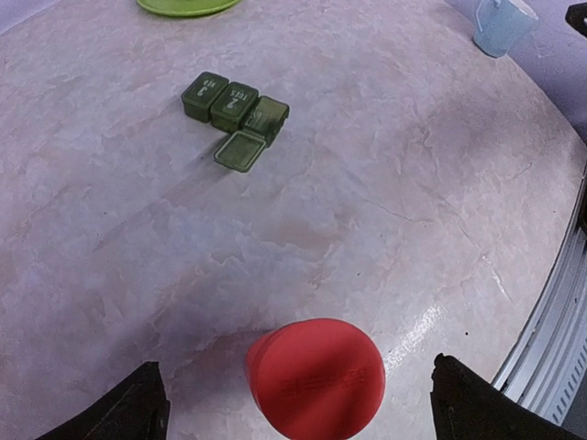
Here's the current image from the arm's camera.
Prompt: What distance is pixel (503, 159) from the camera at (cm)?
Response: 33 cm

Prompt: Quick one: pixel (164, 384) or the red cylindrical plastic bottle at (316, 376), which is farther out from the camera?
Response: pixel (164, 384)

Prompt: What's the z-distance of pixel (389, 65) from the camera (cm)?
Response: 35 cm

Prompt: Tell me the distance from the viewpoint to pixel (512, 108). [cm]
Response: 39 cm

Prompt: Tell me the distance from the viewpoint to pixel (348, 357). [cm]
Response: 11 cm

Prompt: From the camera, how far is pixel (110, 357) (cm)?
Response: 18 cm

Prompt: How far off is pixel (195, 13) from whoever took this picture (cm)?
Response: 31 cm

